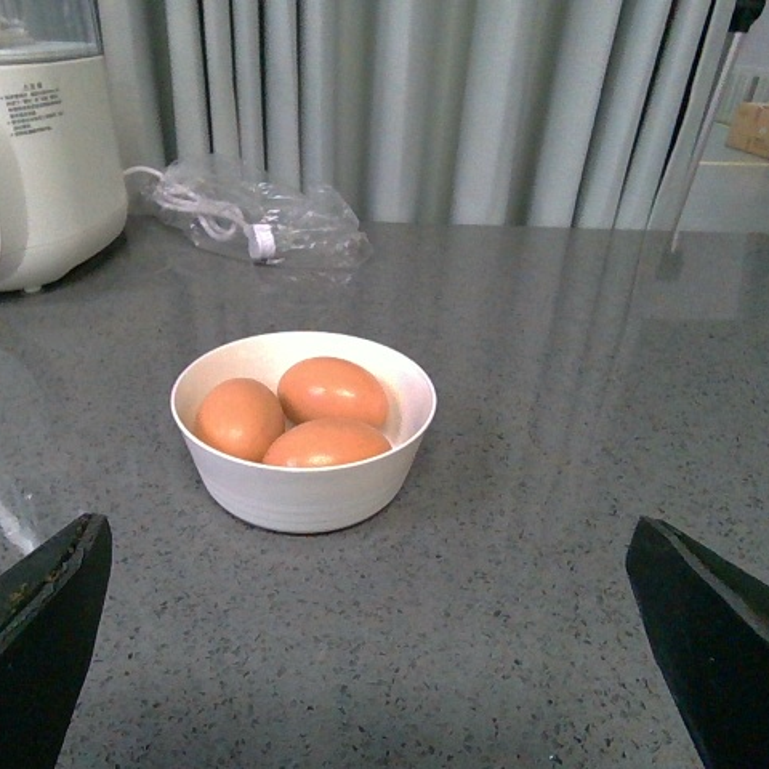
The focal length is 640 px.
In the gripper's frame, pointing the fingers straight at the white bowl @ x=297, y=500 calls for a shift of 12 mm left and 96 mm down.
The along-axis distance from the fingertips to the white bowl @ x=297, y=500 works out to 124 mm.
